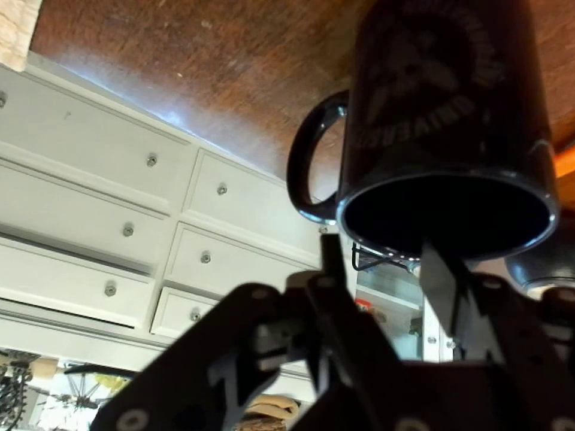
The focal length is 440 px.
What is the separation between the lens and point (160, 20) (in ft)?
0.728

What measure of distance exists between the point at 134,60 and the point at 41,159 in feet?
3.933

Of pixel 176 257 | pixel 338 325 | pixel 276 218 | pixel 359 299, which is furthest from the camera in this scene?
pixel 359 299

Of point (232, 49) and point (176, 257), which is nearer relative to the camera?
point (232, 49)

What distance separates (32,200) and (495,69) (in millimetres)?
1322

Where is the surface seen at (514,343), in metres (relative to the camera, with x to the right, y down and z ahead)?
(0.048, 0.027, 0.091)

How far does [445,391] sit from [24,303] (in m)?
1.279

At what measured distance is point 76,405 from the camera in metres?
1.288

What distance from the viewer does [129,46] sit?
9.49 inches

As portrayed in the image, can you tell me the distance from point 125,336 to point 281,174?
3.545 ft

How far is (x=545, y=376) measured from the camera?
80 millimetres

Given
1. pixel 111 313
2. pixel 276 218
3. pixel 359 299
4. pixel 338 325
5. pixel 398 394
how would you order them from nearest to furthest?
pixel 398 394 < pixel 338 325 < pixel 111 313 < pixel 276 218 < pixel 359 299

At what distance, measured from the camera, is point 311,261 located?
1649 mm

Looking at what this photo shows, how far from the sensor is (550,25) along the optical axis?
0.628 feet

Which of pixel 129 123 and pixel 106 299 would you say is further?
pixel 129 123

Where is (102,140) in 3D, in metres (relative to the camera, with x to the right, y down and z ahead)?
(-0.575, -0.232, 1.383)

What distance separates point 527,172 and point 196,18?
167mm

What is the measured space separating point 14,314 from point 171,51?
44.74 inches

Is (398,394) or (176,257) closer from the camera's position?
(398,394)

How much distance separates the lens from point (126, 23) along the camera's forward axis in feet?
0.744

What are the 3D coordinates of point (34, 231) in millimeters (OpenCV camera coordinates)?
(-683, 45, 1206)

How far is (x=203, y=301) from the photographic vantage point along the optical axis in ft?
4.538

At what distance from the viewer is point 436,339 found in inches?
73.10
